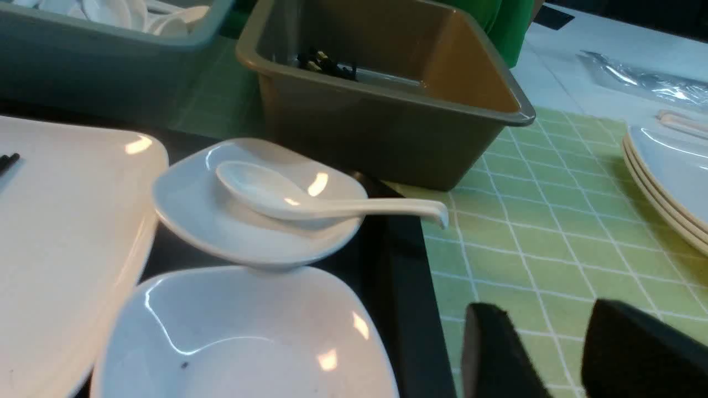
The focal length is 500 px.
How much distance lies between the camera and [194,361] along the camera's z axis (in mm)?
245

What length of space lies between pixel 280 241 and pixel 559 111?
42.2 centimetres

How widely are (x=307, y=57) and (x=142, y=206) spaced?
0.929ft

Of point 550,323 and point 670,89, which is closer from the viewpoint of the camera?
point 550,323

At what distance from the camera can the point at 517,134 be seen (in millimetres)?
528

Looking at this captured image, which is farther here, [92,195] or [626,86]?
[626,86]

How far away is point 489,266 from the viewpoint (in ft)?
1.126

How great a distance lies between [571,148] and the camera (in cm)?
51.8

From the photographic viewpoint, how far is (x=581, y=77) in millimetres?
714

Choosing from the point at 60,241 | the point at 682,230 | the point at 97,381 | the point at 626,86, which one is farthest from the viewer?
the point at 626,86

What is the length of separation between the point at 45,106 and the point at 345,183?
0.219 m

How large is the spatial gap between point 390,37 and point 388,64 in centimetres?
3.0

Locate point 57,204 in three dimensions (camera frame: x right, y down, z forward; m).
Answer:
(-0.186, -0.003, 0.307)

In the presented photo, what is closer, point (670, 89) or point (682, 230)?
point (682, 230)

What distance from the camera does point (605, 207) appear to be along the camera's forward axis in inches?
17.01

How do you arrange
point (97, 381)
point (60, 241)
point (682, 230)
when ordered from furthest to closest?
point (682, 230) > point (60, 241) > point (97, 381)

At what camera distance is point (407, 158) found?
0.374m

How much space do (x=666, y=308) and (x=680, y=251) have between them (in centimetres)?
7.9

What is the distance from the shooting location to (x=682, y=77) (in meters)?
0.772

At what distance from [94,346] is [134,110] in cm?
19.9

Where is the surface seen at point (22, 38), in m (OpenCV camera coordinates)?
(-0.217, -0.108, 0.320)

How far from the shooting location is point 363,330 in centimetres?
25.1

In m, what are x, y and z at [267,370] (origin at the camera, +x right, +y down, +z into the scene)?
(-0.048, 0.080, 0.250)
